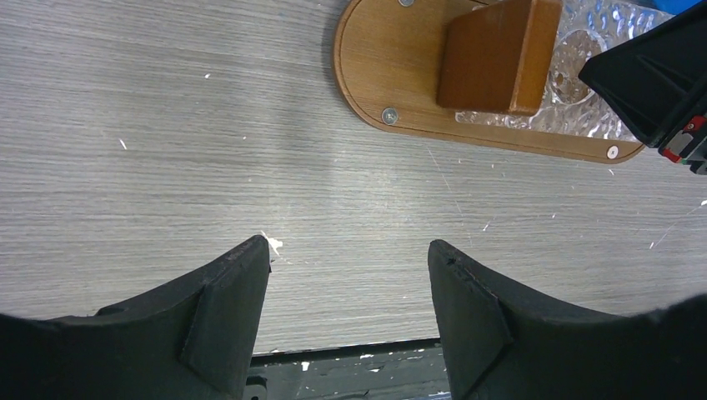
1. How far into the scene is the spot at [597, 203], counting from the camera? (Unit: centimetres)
36.7 cm
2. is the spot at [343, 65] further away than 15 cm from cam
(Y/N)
Y
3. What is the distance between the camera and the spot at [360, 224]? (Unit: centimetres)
29.5 cm
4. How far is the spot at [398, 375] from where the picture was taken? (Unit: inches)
13.8 in
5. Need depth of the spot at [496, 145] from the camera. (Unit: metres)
0.280 m
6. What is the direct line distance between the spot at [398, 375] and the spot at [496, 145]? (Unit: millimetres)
235 mm
